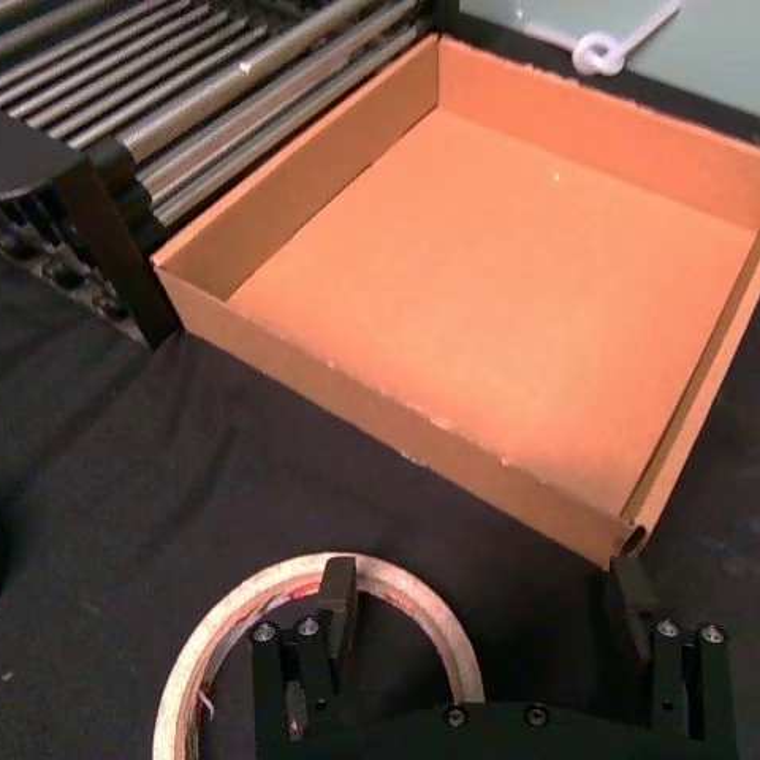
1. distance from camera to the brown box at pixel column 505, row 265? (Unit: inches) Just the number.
11.3
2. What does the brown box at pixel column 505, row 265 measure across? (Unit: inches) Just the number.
7.9
